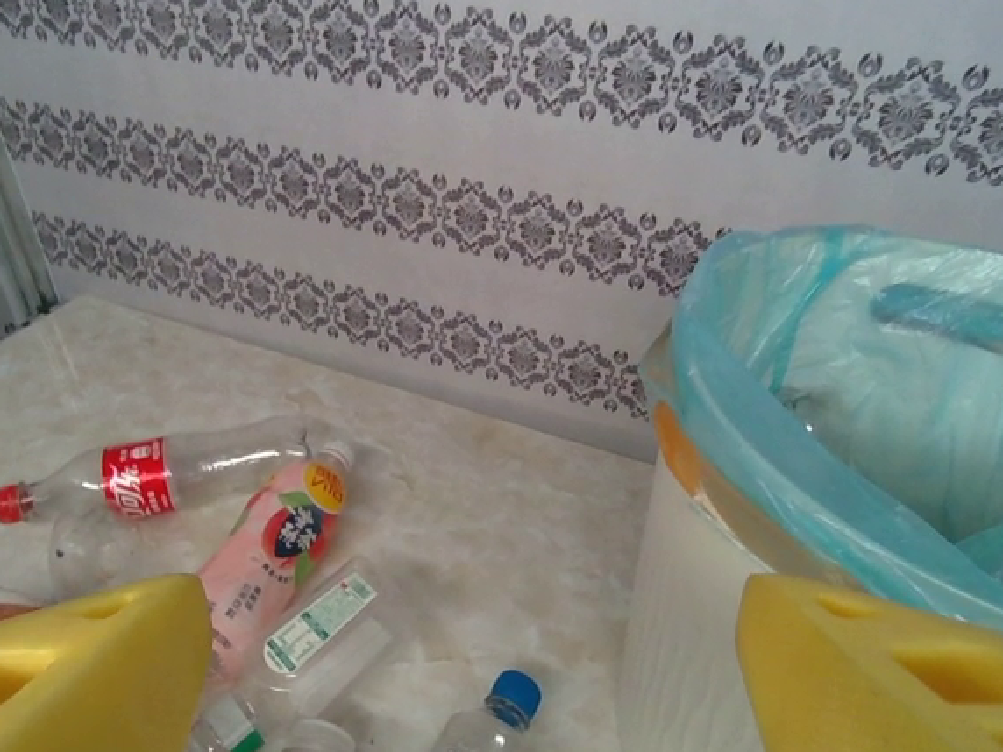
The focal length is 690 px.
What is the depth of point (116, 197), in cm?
74.5
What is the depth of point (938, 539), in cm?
20.7
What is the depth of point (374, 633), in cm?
47.6
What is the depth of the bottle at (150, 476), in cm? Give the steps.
True span ≈ 5.8 cm
Opposite edges: (144, 441), (157, 512)
Apparent span = sqrt((157 - 144)^2 + (512 - 441)^2) = 72 px
Depth = focal length * true span / apparent span = 690 * 5.8 / 72 = 55.6 cm
